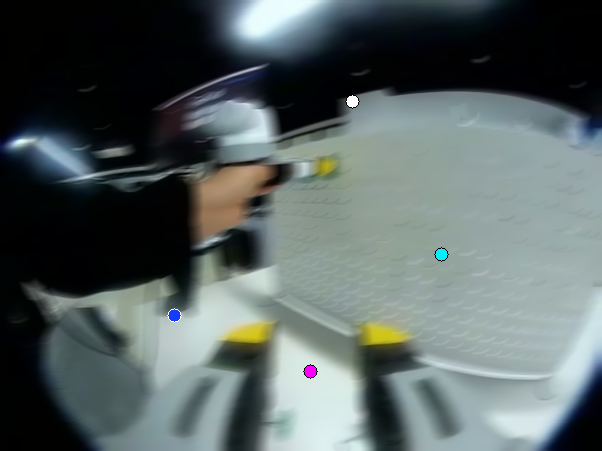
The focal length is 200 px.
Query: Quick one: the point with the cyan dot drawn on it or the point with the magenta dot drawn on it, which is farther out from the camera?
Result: the point with the magenta dot drawn on it
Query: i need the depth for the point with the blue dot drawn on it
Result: Roughly 377 mm from the viewpoint.
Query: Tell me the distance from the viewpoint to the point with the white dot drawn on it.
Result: 2700 mm.
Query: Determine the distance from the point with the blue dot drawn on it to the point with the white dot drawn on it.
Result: Just about 3431 mm.
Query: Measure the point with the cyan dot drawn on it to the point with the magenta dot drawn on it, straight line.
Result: The distance is about 268 mm.
